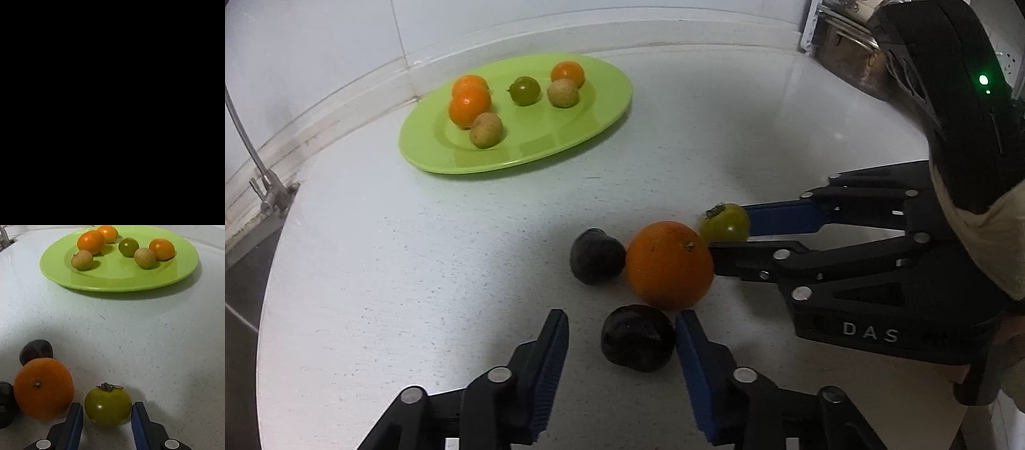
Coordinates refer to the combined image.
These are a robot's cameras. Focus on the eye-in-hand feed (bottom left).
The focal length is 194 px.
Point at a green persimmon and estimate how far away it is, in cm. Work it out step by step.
Location: (108, 404)
Opposite edges: (102, 426), (113, 384)
Size in pixels = sqrt((113 - 102)**2 + (426 - 384)**2) = 43 px
Physical size ~ 2.6 cm
Distance from the camera = focal length * physical size / size in pixels = 194 * 2.6 / 43 = 11.7 cm
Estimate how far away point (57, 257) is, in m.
0.24
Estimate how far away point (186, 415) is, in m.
0.12
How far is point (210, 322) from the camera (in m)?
0.17
